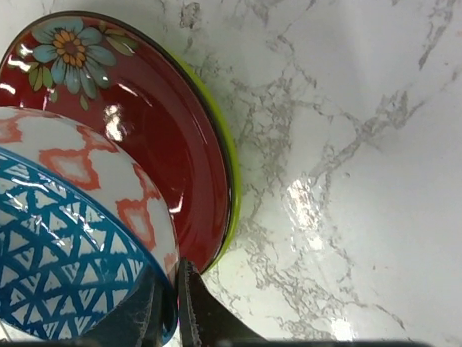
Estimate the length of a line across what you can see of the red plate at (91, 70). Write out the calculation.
Actual size ≈ 13.3 cm
Edge pixels: (21, 32), (229, 198)
Size in the image = √((229 − 21)² + (198 − 32)²) = 266 px
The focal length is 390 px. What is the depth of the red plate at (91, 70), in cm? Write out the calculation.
Depth = focal length × actual size ÷ size in the image = 390 × 13.3 ÷ 266 = 19.5 cm
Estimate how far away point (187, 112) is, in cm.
17.1
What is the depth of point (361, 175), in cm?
16.8
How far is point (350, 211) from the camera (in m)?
0.177
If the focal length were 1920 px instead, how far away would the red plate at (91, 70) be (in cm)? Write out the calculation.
Depth = focal length × actual size ÷ size in the image = 1920 × 13.3 ÷ 266 = 96.0 cm
